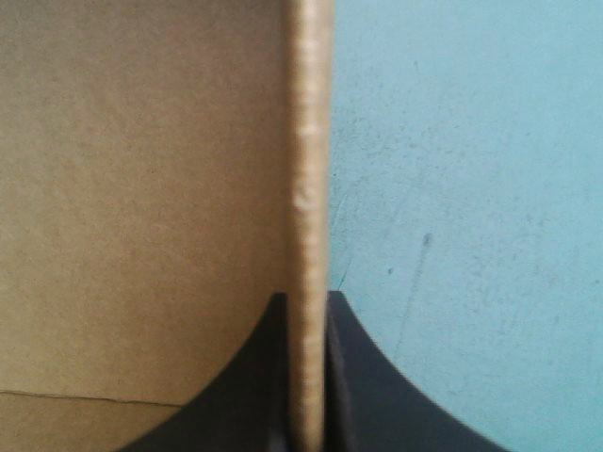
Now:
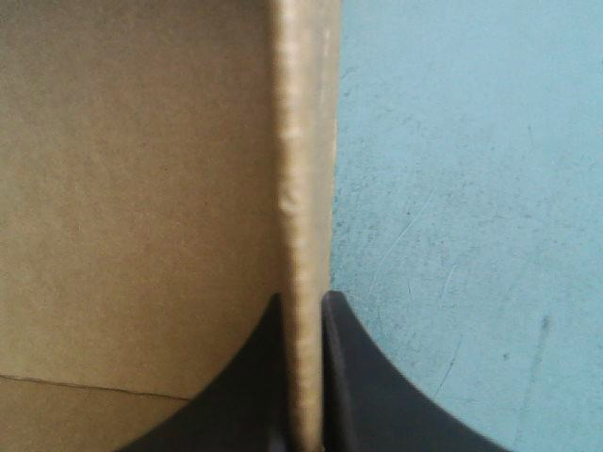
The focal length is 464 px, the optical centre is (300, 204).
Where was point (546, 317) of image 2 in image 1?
[427, 235]
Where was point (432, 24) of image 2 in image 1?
out of view
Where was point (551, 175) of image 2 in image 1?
[435, 106]
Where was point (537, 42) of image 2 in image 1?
out of view
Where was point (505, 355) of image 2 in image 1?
[390, 270]
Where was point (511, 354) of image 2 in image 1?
[395, 269]
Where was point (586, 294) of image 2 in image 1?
[464, 212]
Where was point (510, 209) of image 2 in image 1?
[396, 140]
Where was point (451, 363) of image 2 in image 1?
[342, 280]
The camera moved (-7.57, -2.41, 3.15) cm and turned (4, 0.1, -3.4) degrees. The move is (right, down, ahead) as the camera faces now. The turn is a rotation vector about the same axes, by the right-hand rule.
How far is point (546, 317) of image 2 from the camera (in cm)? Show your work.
In image 1: (427, 235)
Lens distortion: small
Without the rotation = (427, 235) rotated by (-4, -0.1, 3.4) degrees = (424, 275)
Disparity in x = 424 − 546 = -122 px
Pixels from centre = 424 − 300 = 124 px
Depth = (focal length × move right − pixels from centre × move ahead) ÷ disparity = (464 × (-7.57) − 124 × 3.15) ÷ (-122) = (-3512.48 − 390.6) ÷ (-122) = -3903.08 ÷ (-122) = 32.0 cm
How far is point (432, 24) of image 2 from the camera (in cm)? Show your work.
In image 1: out of view, so can't triangulate
Estimated depth ≈ 37.7 cm
